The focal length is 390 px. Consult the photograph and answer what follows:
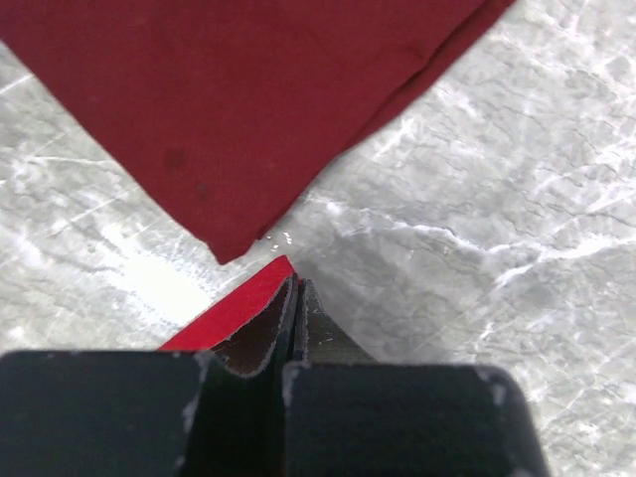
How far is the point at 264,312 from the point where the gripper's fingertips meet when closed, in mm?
44

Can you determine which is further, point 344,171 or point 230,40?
point 344,171

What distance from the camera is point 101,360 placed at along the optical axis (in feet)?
0.110

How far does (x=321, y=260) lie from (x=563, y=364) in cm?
14.5

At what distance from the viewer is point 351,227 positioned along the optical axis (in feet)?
0.674

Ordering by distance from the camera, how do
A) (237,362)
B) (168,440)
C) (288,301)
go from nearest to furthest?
1. (168,440)
2. (237,362)
3. (288,301)

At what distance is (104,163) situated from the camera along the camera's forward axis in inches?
8.01

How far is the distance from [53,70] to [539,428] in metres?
0.304

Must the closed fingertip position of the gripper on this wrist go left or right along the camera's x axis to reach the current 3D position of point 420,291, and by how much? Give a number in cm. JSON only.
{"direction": "right", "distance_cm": 6.2}

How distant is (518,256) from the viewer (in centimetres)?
20.6

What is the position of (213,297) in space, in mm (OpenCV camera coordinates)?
(-56, 30, 209)

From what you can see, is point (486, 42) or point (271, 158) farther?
point (486, 42)

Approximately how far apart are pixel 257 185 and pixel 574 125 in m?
0.167

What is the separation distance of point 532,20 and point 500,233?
0.358 ft

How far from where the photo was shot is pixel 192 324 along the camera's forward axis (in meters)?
0.206

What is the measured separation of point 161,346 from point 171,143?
0.364 feet

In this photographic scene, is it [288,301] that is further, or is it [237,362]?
[288,301]

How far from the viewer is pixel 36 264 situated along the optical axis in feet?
0.684

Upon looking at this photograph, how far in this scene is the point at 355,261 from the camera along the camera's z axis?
0.679ft

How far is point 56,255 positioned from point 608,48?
30.9cm

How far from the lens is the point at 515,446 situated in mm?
29

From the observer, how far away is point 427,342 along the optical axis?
0.210 m

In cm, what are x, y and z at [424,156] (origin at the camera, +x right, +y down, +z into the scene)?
(5.6, -4.4, 20.2)

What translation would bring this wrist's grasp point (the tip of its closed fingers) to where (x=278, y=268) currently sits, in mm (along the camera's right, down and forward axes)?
(-13, -4, 47)

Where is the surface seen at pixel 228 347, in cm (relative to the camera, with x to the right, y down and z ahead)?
(-1.9, 2.2, 8.1)

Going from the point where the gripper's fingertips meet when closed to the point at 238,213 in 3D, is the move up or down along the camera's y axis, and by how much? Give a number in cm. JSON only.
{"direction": "up", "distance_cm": 3.0}

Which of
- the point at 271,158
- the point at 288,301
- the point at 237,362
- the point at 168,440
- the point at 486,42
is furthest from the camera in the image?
the point at 486,42
